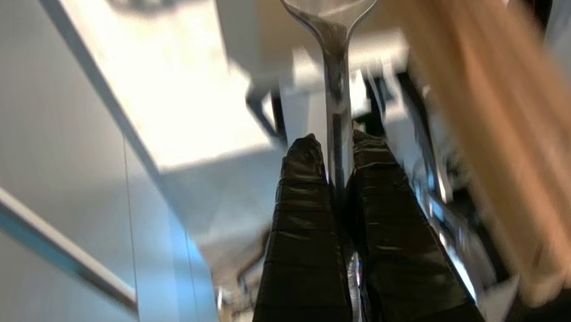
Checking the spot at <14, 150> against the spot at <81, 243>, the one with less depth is the spot at <14, 150>.
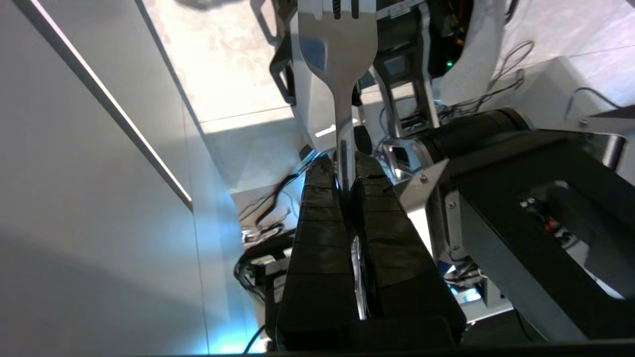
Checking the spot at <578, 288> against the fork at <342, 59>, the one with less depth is the fork at <342, 59>.
